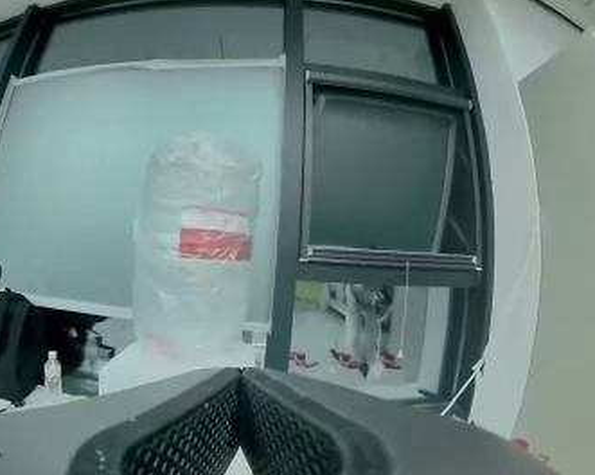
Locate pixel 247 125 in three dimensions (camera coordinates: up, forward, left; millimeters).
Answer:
(508, 1156, 214)

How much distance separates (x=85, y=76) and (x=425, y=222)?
1.928 metres

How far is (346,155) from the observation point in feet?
4.009

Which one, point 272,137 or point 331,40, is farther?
point 331,40

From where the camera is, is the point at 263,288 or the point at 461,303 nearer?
the point at 263,288

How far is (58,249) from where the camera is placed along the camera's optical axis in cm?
97.9

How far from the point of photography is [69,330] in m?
1.024

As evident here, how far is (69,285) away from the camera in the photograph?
97.6 centimetres

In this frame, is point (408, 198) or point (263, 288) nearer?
point (263, 288)

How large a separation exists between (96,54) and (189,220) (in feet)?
5.112

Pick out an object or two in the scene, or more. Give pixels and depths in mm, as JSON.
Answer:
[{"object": "bottle", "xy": [198, 241], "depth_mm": 477}]

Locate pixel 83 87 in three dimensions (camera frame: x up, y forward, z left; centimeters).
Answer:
(82.4, 105.4, 110.2)

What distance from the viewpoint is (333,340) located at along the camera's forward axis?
1271 mm

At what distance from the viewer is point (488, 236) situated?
3.828 ft

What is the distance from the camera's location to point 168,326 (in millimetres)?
452

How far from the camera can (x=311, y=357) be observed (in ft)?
4.061

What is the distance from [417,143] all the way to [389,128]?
16.5 cm

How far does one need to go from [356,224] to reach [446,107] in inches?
29.94
